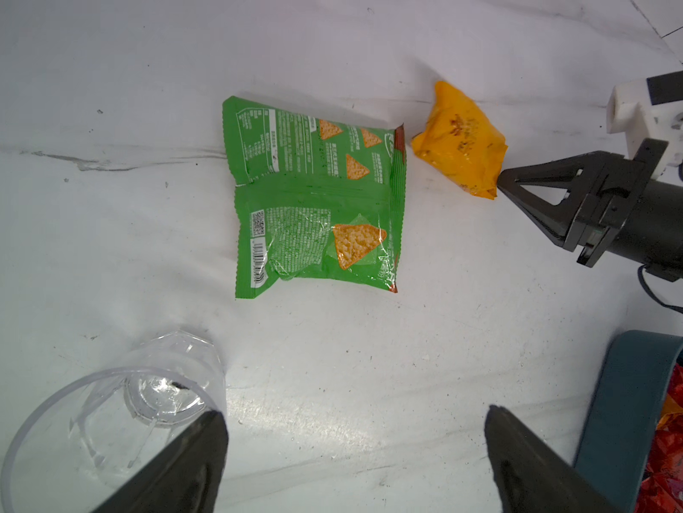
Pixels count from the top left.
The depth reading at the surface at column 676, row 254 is 183mm.
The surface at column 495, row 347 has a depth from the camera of 314mm.
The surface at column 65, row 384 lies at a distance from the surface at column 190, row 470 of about 184mm.
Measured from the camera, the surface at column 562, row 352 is 351mm away.
